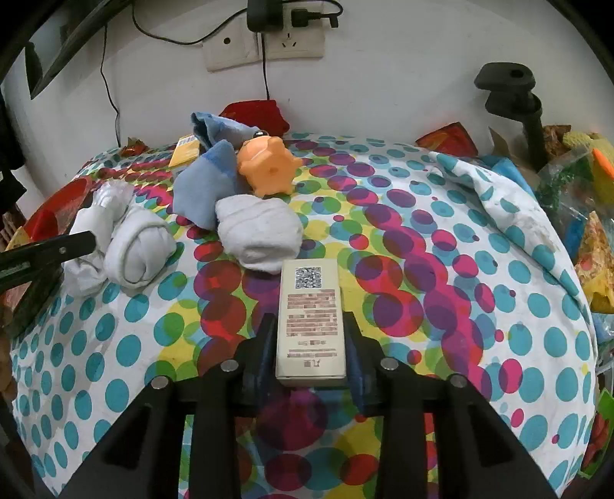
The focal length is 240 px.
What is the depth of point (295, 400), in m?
0.103
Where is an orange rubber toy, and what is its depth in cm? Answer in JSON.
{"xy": [267, 165], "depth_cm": 17.5}
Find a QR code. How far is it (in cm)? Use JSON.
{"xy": [307, 278], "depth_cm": 11.5}
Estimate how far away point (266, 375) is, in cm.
8.4
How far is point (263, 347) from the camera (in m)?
0.090
